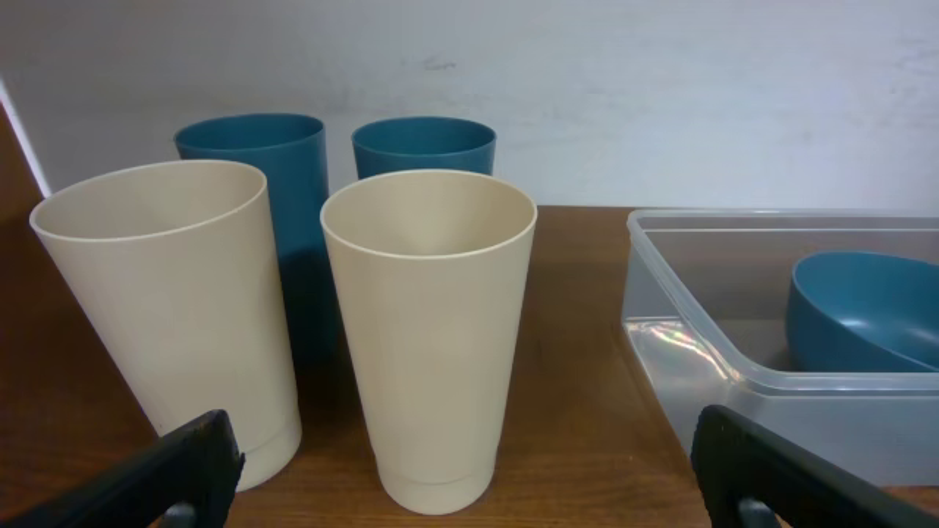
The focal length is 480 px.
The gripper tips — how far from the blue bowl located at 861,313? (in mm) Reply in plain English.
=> Measured at the fingertips, my distance to the blue bowl located at 861,313 is 434 mm.
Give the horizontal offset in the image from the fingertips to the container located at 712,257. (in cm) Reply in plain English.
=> To line the gripper up with the container located at 712,257, it needs to move 19.6 cm to the right.
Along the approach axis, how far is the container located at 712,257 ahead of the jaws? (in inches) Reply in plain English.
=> In the pointing direction, the distance still to close between the jaws and the container located at 712,257 is 11.0 in.
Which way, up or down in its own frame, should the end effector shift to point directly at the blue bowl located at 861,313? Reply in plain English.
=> In the tool frame, pointing straight at the blue bowl located at 861,313 requires the gripper to move down.
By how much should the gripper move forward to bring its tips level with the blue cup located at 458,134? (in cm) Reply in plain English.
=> In the gripper's forward direction, the gap from the tips to the blue cup located at 458,134 measures 26.5 cm.
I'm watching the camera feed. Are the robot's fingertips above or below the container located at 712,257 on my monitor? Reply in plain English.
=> The robot's fingertips appear below the container located at 712,257 in the photo.
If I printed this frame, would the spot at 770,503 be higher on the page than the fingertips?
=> No.
